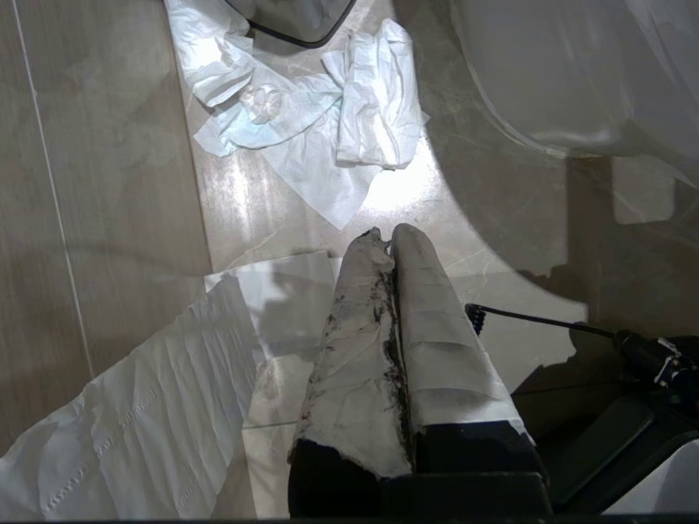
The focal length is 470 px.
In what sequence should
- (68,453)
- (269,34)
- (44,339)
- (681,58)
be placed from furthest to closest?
(269,34)
(44,339)
(681,58)
(68,453)

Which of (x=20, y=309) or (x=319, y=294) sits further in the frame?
(x=319, y=294)

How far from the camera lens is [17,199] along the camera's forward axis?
277 millimetres

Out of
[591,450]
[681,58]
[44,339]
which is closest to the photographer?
[681,58]

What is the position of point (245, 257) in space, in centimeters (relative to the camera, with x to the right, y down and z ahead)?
(-13.7, -0.6, 62.5)

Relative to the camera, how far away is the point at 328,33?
580 mm

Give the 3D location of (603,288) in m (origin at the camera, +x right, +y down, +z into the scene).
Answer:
(0.333, 0.035, 0.621)

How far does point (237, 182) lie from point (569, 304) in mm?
464

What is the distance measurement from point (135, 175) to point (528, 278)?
0.481m

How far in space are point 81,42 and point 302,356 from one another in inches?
17.07

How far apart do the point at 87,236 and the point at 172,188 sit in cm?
18.9

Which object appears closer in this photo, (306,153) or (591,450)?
(591,450)

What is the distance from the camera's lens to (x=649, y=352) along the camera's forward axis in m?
0.463

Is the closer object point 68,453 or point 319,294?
point 68,453

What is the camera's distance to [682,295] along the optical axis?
62.1 centimetres

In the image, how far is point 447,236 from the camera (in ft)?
2.023

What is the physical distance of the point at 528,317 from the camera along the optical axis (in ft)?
2.060

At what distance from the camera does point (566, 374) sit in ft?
2.091

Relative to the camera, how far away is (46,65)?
314 mm

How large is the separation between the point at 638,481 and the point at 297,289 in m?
0.419

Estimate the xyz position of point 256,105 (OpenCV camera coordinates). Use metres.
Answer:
(-0.114, -0.193, 0.586)

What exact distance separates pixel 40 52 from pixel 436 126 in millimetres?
430

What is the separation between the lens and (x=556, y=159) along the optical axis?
1.983ft
